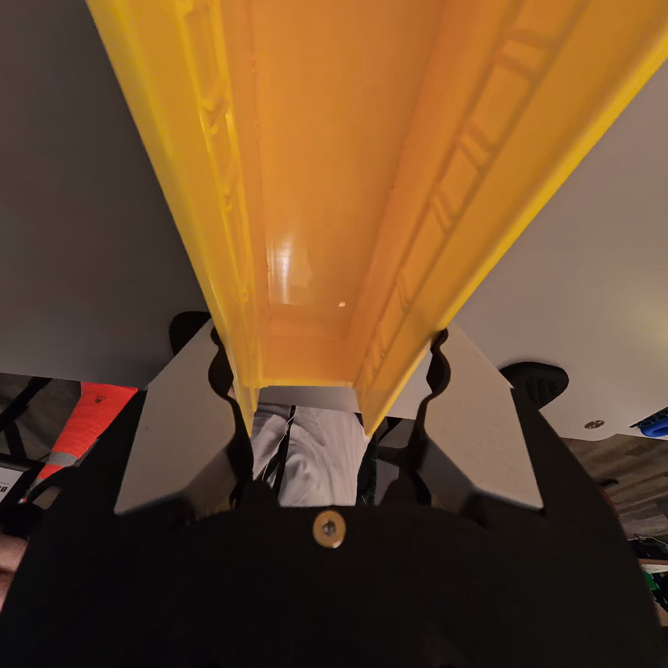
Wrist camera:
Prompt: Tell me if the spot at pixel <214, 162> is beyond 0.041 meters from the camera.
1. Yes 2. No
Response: 1

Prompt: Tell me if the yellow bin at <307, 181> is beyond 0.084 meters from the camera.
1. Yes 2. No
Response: 1

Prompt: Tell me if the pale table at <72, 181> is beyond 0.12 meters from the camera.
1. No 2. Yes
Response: 2

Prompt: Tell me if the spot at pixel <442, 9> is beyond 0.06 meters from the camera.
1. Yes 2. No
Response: 1

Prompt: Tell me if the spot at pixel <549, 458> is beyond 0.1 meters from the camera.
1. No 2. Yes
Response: 1

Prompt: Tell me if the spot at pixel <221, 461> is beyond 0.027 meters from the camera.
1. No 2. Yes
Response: 2

